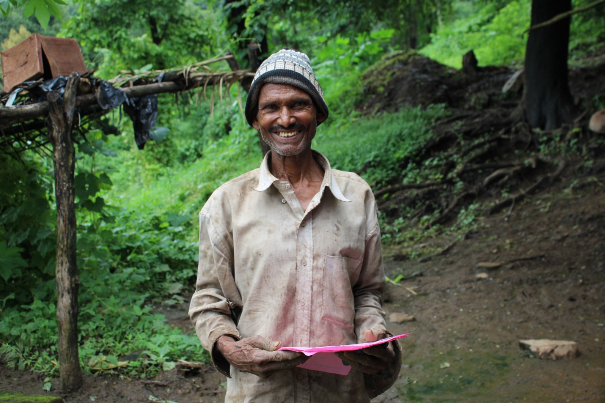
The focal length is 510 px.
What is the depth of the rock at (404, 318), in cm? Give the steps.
Endpoints: (388, 317), (415, 317)
True size ≈ 27.6 cm
Size in pixels = 415 − 388 = 27 px
Distance from the camera = focal length × true size ÷ size in pixels = 510 × 27.6 ÷ 27 = 521.3 cm
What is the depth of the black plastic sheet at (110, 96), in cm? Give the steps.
Endpoints: (96, 98), (128, 98)
True size ≈ 23.9 cm
Size in pixels = 128 − 96 = 32 px
Distance from the camera = focal length × true size ÷ size in pixels = 510 × 23.9 ÷ 32 = 380.9 cm
